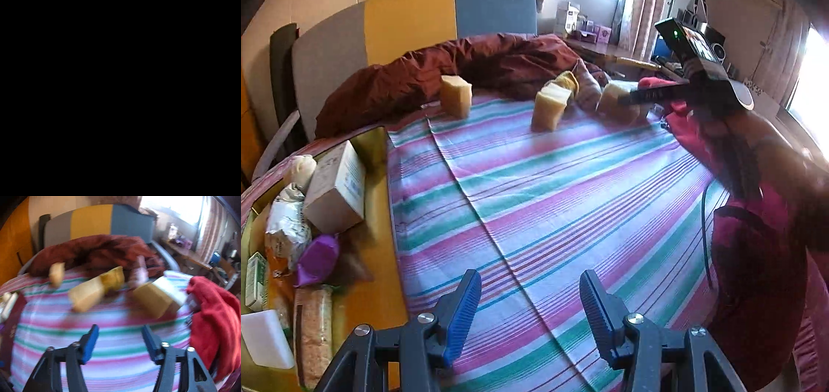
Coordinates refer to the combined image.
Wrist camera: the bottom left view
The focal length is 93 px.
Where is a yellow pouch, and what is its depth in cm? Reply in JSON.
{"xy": [113, 280], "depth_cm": 21.6}
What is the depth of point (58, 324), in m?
0.18
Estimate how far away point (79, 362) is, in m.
0.06
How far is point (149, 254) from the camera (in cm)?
29.6
